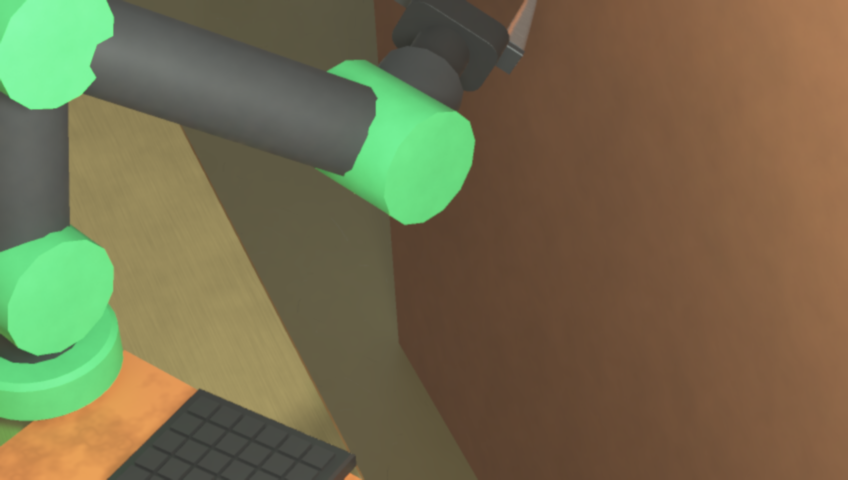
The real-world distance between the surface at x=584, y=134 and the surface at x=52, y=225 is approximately 1.9 feet.
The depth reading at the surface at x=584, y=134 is 5.8 feet.
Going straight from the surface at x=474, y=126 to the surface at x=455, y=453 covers 1.8 feet.
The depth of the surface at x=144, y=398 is 4.6 feet.
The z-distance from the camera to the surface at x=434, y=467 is 8.1 feet.
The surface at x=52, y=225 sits 4.4 feet from the camera.
